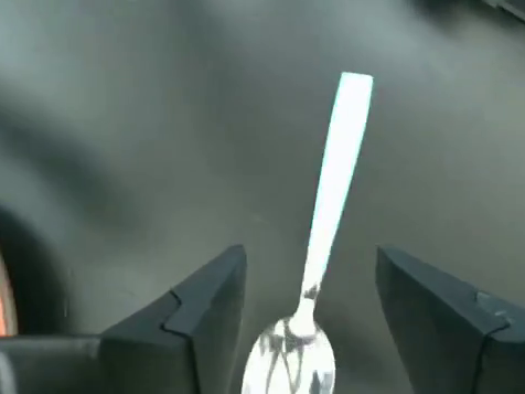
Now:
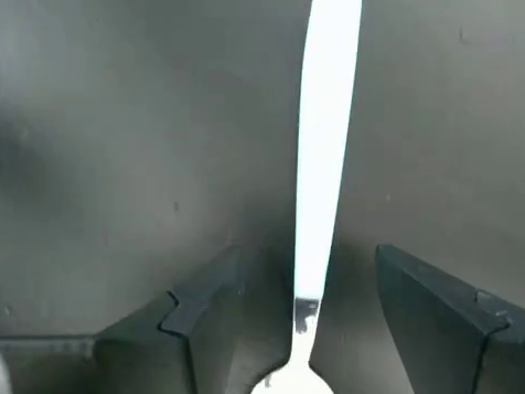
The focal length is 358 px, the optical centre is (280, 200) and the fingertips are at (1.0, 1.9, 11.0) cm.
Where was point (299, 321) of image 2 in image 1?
[306, 291]
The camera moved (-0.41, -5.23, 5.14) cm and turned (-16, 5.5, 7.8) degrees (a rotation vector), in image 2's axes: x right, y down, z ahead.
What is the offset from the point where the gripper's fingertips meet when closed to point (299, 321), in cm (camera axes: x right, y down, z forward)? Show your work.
In image 1: (306, 291)
Lens distortion: small
Without the rotation = (306, 291) rotated by (16, -5.5, -7.8) degrees = (276, 187)
Disparity in y = 187 - 321 = -134 px
Pixels from centre = 187 - 200 = -13 px
Depth = (focal length * move down - pixels from centre * move ahead) / disparity = (358 * (-5.23) - (-13) * 5.14) / (-134) = (-1872.34 - (-66.82)) / (-134) = -1805.52 / (-134) = 13.5 cm
Right of the camera = (x - centre x) * depth / focal length = (299 - 280) * 13.5 / 358 = 0.7 cm
Down from the camera = (y - centre y) * depth / focal length = (321 - 200) * 13.5 / 358 = 4.6 cm
Offset = (right, down, depth) - fingertips = (0.7, 4.6, 13.5) - (1.0, 1.9, 11.0) = (-0.3, 2.7, 2.5) cm
Between the fingers? no
